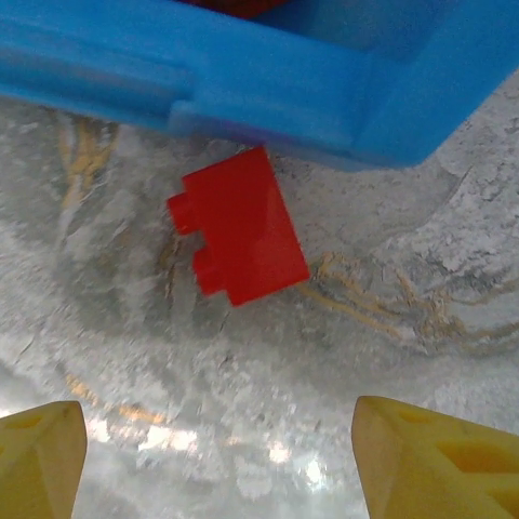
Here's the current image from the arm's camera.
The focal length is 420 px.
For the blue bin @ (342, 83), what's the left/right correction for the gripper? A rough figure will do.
Just about 2 centimeters right.
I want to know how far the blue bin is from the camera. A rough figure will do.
About 7 centimeters.
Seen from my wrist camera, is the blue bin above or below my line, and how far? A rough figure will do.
Roughly 7 centimeters up.
